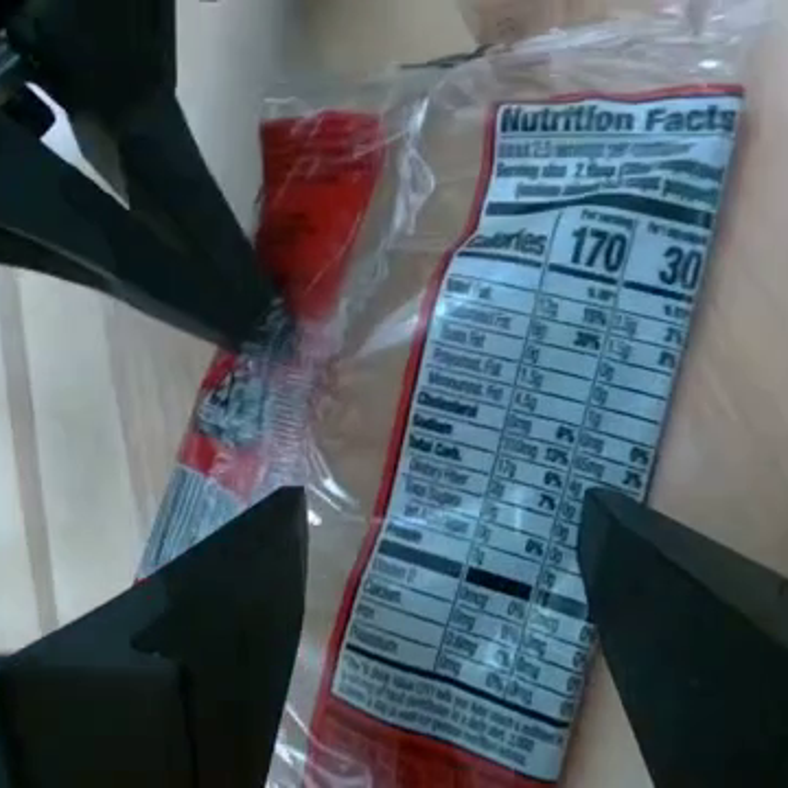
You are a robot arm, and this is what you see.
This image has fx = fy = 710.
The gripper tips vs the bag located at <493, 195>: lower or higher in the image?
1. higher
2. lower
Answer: 2
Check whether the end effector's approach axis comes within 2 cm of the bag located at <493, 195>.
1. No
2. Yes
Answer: 1
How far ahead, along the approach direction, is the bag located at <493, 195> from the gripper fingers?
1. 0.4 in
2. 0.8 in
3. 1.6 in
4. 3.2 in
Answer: 3
